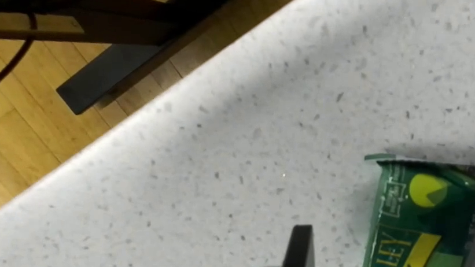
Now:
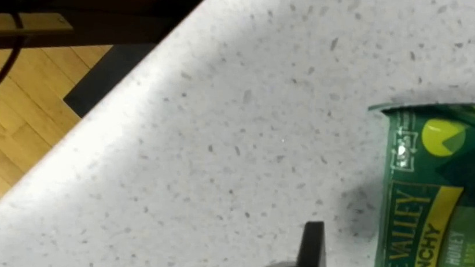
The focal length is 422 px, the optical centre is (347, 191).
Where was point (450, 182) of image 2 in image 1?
[430, 230]
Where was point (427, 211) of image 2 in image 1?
[407, 253]
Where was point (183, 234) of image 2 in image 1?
[181, 250]
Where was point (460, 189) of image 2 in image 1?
[438, 237]
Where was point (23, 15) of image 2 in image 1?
[38, 16]
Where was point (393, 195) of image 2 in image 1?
[379, 236]
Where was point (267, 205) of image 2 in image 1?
[262, 231]
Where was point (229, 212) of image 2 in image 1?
[226, 234]
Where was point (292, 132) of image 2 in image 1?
[293, 168]
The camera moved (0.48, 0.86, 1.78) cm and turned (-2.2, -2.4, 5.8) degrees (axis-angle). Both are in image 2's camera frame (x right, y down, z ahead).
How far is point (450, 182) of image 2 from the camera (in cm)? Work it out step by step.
Match in image 1: (430, 230)
Lens distortion: small
With the camera's turn undone = (430, 230) rotated by (2.2, 2.4, -5.8) degrees = (451, 204)
Parallax in y = 204 - 182 = 22 px
Pixels from centre = 204 - 191 = 13 px
Depth = (focal length × move down - pixels from centre × move ahead) / parallax = (422 × 0.86 - 13 × 1.78) / 22 = (362.92 - 23.14) / 22 = 339.78 / 22 = 15.4 cm
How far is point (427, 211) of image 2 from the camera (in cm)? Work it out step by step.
Match in image 1: (407, 253)
Lens distortion: small
With the camera's turn undone = (407, 253) rotated by (2.2, 2.4, -5.8) degrees = (430, 230)
Parallax in y = 230 - 211 = 19 px
Pixels from centre = 230 - 191 = 39 px
Depth = (focal length × move down - pixels from centre × move ahead) / parallax = (422 × 0.86 - 39 × 1.78) / 19 = (362.92 - 69.42) / 19 = 293.5 / 19 = 15.4 cm
